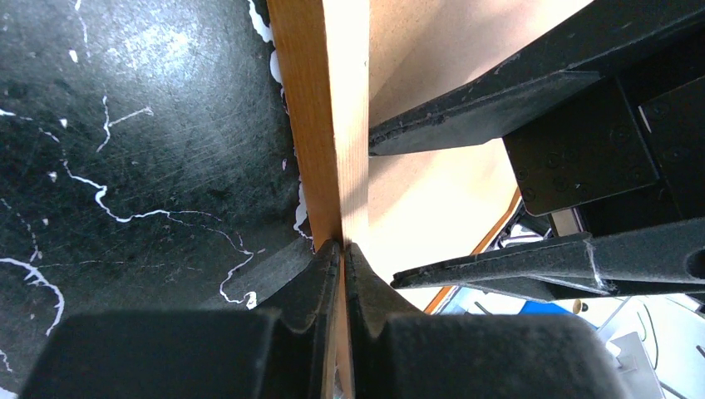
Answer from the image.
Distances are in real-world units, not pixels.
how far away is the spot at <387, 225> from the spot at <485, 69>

9 centimetres

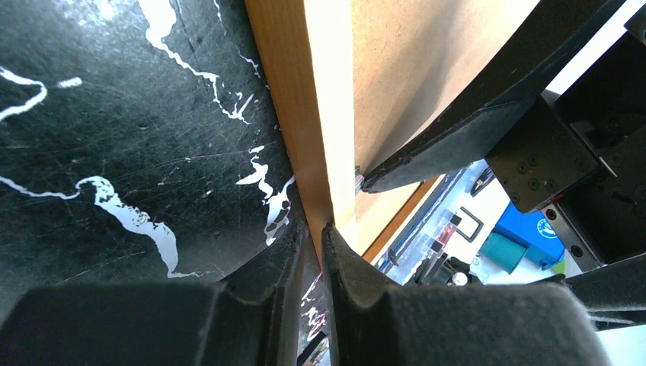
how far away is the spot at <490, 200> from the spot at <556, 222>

248 centimetres

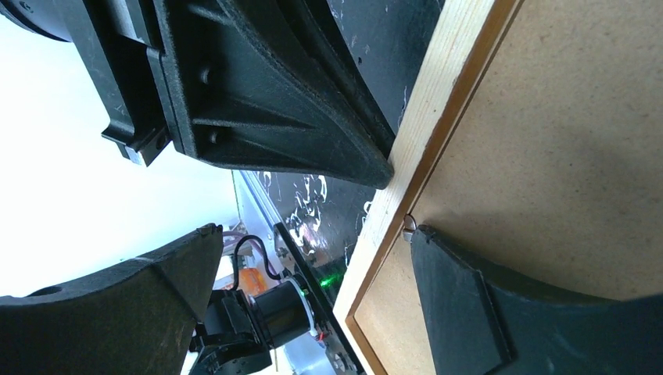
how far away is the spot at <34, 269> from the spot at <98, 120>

29 centimetres

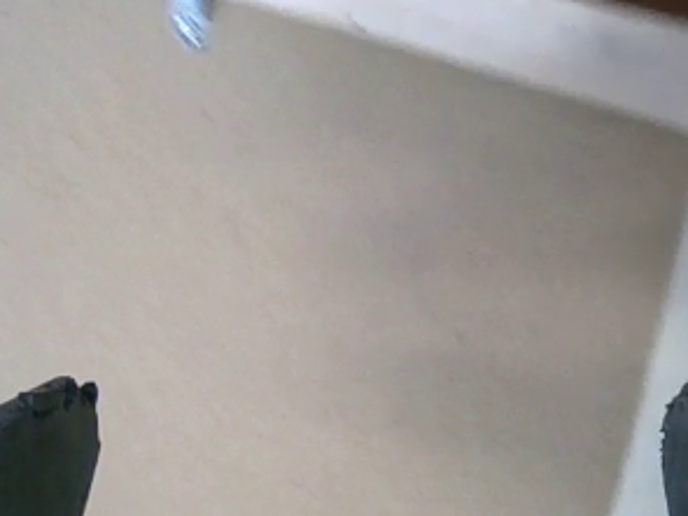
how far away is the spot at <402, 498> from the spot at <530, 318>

7 centimetres

